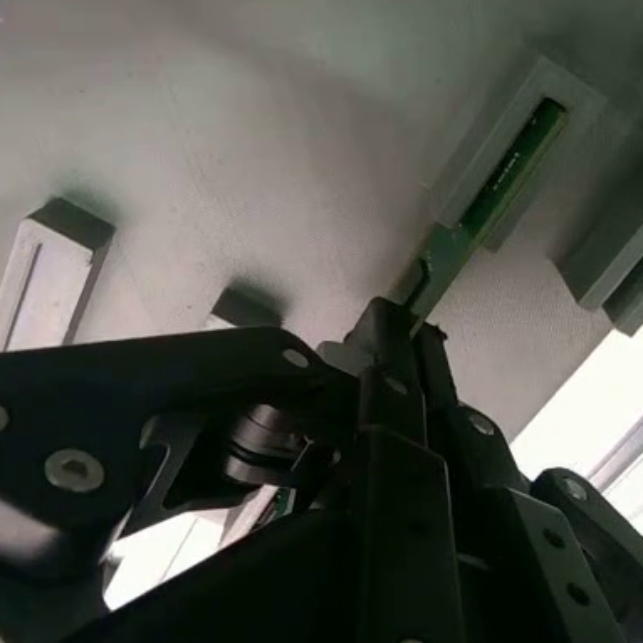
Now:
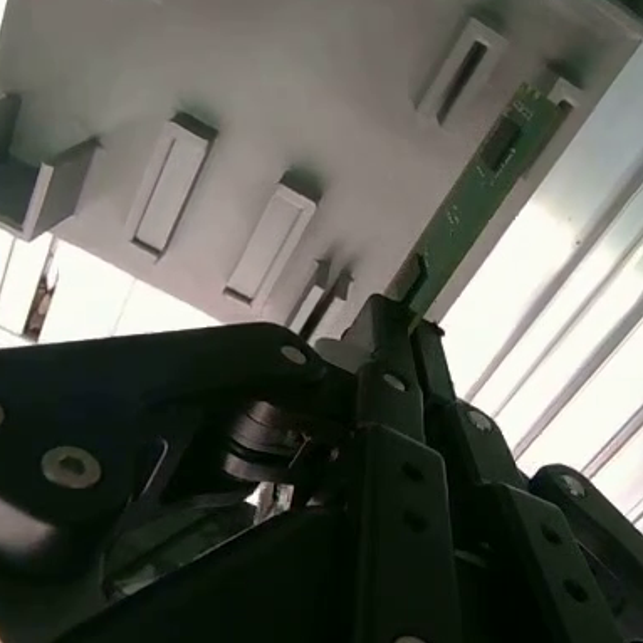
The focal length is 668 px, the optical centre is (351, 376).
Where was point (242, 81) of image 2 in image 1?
[146, 150]
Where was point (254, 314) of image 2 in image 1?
hidden
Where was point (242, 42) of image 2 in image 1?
[142, 89]
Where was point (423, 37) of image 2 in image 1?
[442, 81]
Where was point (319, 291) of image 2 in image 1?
hidden
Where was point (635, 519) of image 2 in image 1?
out of view
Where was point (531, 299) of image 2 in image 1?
[595, 457]
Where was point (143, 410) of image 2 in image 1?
on the gripper
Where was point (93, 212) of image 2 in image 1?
out of view
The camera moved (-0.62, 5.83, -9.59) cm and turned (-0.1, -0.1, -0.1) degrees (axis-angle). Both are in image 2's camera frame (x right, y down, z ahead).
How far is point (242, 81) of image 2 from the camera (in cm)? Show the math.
In image 1: (146, 150)
Lens distortion: small
With the camera's turn undone = (146, 150) rotated by (0.1, 0.1, 0.1) degrees = (148, 148)
Parallax in x = 148 − 242 = -94 px
Pixels from centre = 148 − 351 = -203 px
Depth = (focal length × move right − pixels from centre × move ahead) ÷ parallax = (668 × (-0.62) − (-203) × (-9.59)) ÷ (-94) = (-414.16 − 1946.77) ÷ (-94) = -2360.93 ÷ (-94) = 25.1 cm
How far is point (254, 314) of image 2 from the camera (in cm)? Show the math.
In image 1: hidden, so can't triangulate
Estimated depth ≈ 29.9 cm
